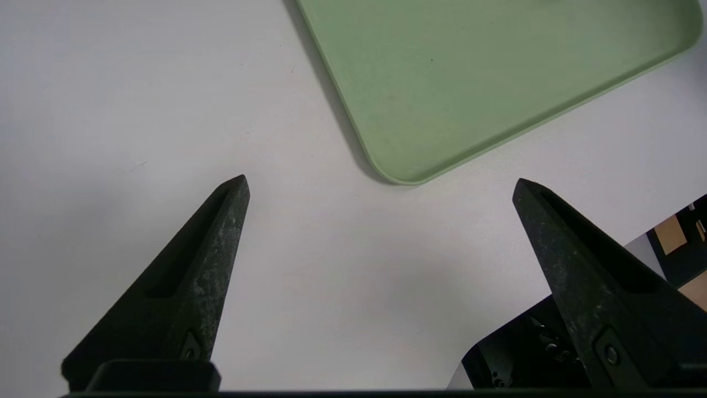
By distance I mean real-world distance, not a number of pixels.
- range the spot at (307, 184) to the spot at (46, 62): 0.19 meters.
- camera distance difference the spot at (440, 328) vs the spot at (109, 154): 0.05 meters.
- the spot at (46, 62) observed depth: 0.23 meters.
